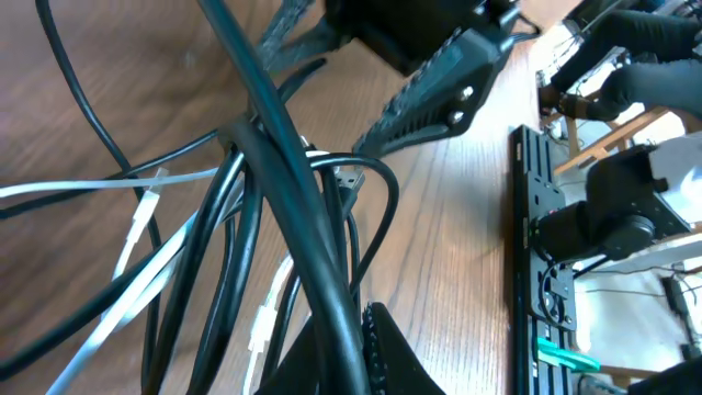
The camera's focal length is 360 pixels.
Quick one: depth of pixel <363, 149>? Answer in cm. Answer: 17.7 cm
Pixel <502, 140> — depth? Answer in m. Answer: 0.545 m
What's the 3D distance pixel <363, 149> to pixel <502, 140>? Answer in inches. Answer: 17.1 in
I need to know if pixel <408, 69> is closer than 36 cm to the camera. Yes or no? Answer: yes
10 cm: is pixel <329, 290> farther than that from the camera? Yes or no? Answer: no
